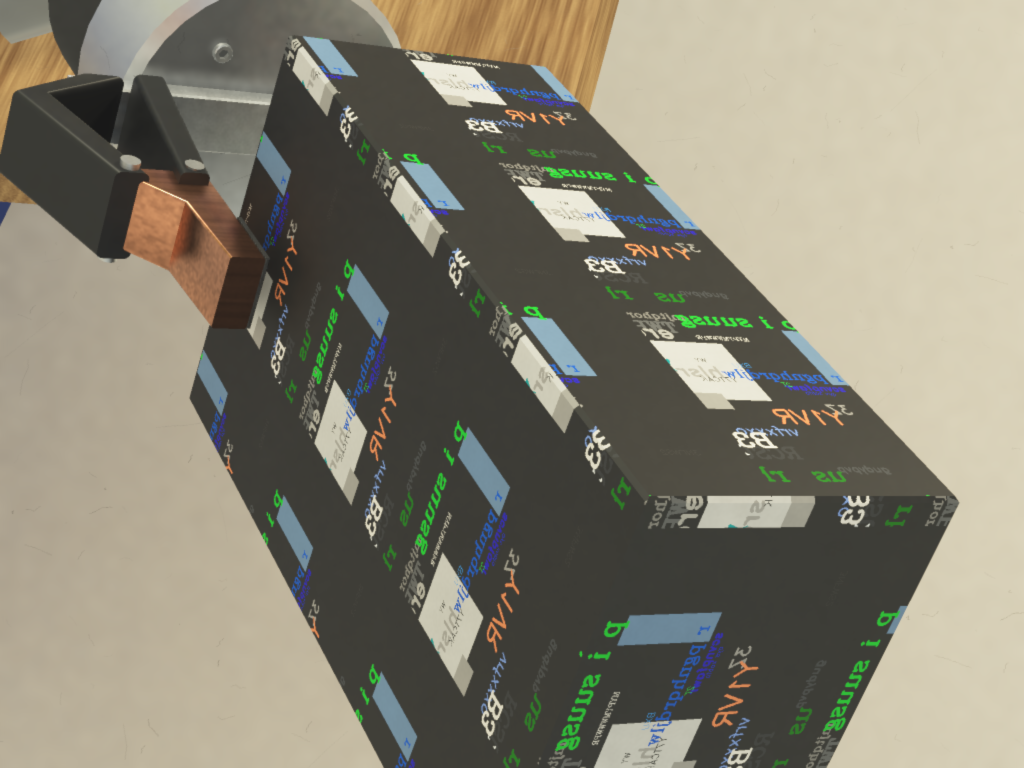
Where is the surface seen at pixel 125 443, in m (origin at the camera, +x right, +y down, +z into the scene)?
(-0.312, 0.048, 1.645)

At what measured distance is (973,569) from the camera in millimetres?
1472

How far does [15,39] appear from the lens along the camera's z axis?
62.5cm

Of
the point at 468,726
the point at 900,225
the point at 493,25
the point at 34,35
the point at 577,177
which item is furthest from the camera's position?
the point at 900,225

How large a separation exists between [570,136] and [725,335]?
81mm

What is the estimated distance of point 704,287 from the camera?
0.391m

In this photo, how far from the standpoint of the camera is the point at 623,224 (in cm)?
40.5

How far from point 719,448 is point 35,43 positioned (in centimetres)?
57.0

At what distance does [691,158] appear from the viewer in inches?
68.99

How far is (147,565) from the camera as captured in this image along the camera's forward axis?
1.569 meters

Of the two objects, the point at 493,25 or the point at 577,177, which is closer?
the point at 577,177

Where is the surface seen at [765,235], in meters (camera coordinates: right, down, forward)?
(0.210, -0.123, 1.689)

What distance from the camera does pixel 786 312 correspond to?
1637 mm

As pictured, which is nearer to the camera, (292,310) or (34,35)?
(292,310)

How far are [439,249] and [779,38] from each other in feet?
4.919

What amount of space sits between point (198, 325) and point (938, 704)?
0.690 meters

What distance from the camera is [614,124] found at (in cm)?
178.9

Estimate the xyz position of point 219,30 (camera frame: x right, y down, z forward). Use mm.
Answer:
(-71, -86, 496)

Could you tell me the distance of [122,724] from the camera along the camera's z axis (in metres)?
1.487

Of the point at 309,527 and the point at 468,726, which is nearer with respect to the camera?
the point at 468,726

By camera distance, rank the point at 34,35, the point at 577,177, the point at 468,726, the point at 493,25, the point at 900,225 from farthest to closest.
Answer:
the point at 900,225 > the point at 493,25 > the point at 34,35 > the point at 577,177 > the point at 468,726

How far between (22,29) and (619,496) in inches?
14.10

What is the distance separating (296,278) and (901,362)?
3.977ft
